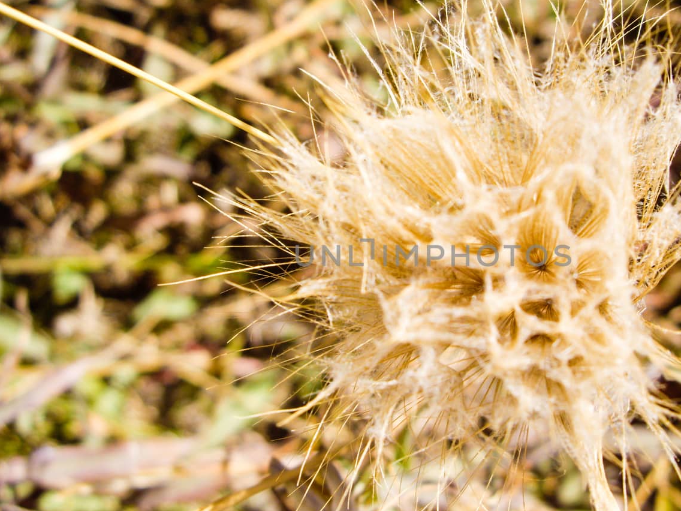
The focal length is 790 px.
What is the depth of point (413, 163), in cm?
6.4
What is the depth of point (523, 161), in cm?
6.5
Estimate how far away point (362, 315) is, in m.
0.065
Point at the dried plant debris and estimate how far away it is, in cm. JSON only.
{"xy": [511, 237], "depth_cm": 5.8}
